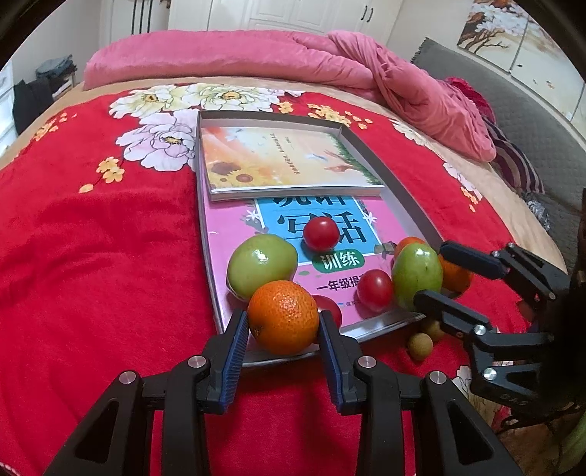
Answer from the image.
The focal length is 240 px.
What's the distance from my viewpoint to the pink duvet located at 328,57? 0.592m
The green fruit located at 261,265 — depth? 0.132m
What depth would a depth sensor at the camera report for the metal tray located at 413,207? 0.249m
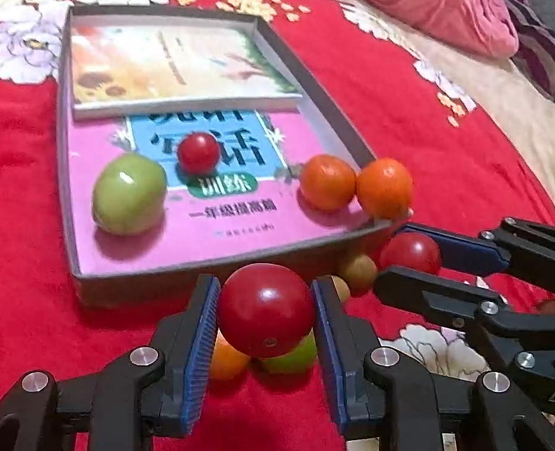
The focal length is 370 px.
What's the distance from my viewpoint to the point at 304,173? 0.255m
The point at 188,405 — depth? 0.070m
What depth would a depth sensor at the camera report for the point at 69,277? 0.177m
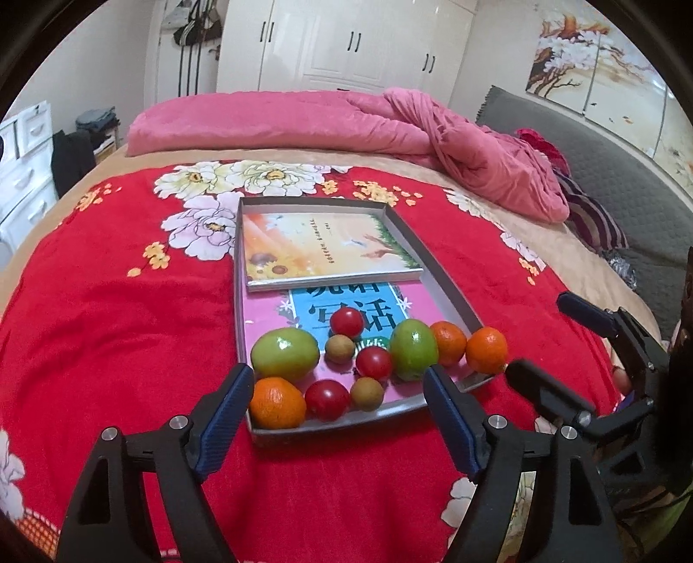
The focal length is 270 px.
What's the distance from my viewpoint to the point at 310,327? 0.236m
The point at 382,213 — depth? 0.399m
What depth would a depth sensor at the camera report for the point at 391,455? 0.171m
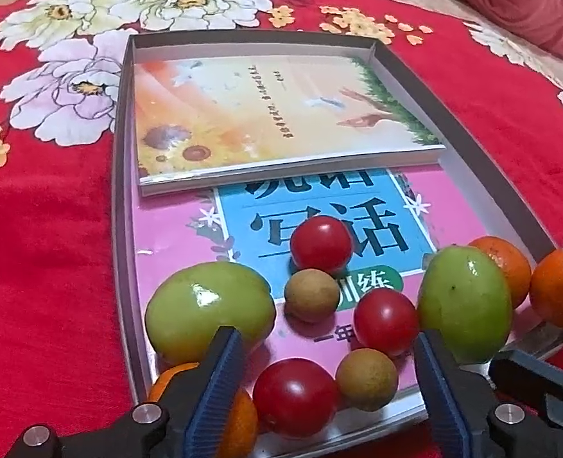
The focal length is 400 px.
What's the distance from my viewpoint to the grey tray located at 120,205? 0.176m
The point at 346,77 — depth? 0.310m
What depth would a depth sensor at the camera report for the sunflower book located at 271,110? 0.261m
